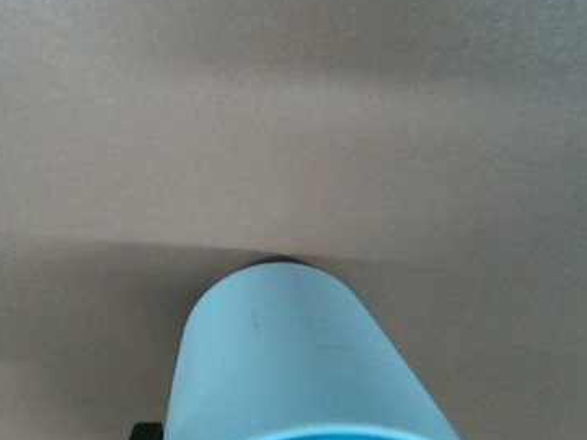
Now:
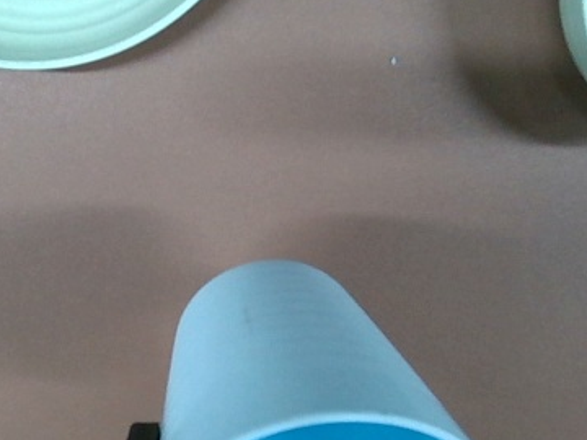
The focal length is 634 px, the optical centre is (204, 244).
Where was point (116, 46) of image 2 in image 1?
out of view
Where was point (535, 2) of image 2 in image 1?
out of view
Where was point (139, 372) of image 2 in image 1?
hidden
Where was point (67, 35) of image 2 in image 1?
out of view
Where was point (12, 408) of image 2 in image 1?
[5, 389]
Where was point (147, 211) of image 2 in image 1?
[221, 101]
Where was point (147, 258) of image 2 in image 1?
[216, 178]
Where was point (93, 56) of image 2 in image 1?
out of view
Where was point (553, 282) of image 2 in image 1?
out of view
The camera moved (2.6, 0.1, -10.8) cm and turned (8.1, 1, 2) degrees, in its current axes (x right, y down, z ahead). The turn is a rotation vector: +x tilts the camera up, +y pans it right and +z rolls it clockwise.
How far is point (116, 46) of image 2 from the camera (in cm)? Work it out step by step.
Same point in image 1: out of view, so can't triangulate
Estimated depth ≈ 24.0 cm
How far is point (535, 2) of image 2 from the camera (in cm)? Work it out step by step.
Same point in image 1: out of view, so can't triangulate
Estimated depth ≈ 25.5 cm
